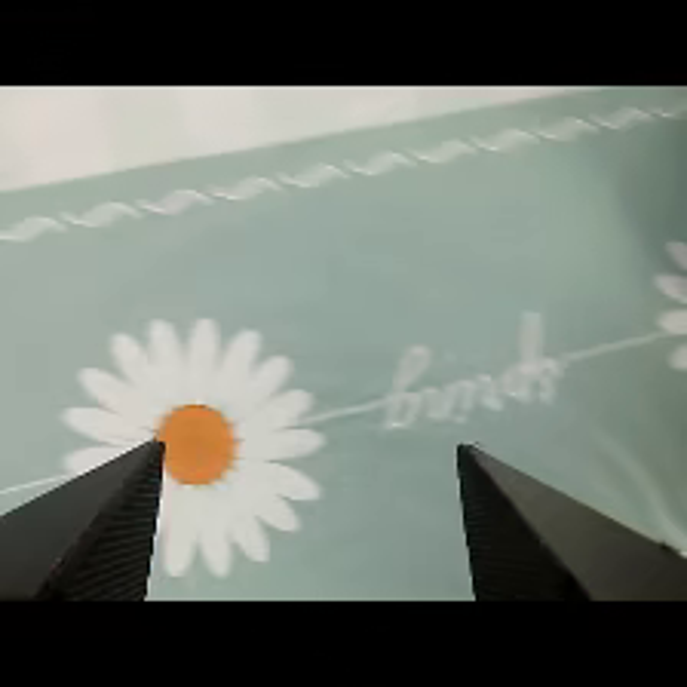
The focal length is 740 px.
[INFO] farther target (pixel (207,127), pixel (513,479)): pixel (207,127)
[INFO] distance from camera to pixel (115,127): 0.345m
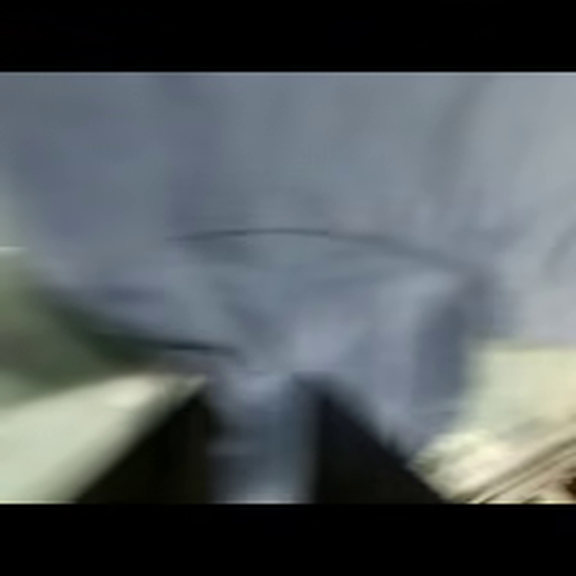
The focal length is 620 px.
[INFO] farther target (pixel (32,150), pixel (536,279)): pixel (536,279)
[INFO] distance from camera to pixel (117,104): 0.115m
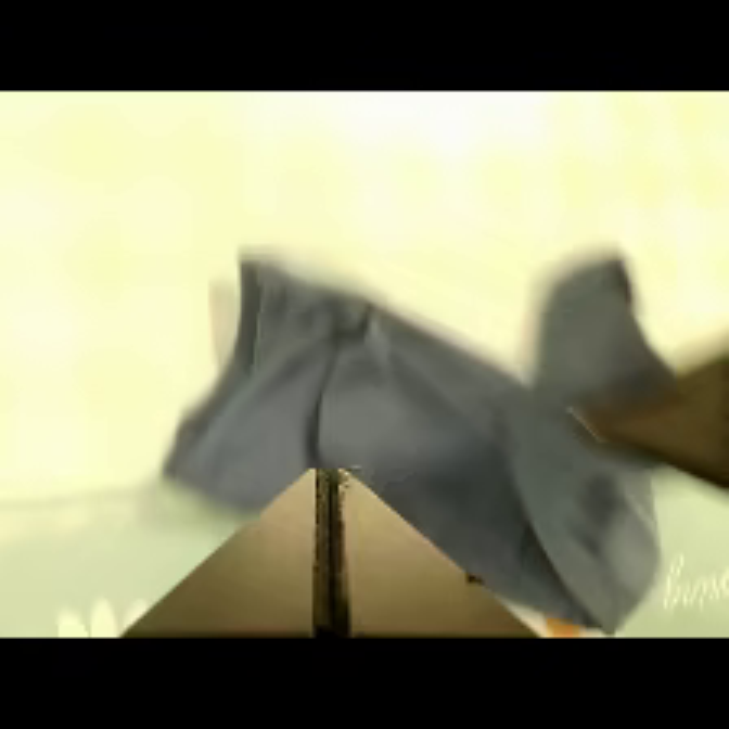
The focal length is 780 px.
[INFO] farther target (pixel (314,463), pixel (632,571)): pixel (632,571)
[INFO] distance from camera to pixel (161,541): 0.452m
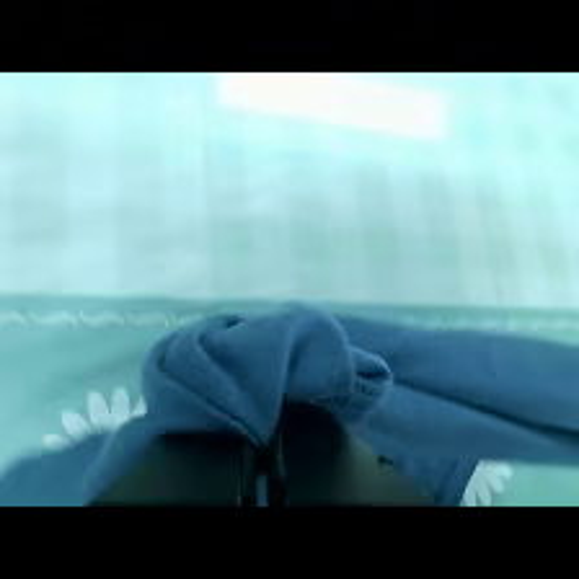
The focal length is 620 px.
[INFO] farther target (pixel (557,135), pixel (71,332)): pixel (557,135)
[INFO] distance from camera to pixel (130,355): 0.456m
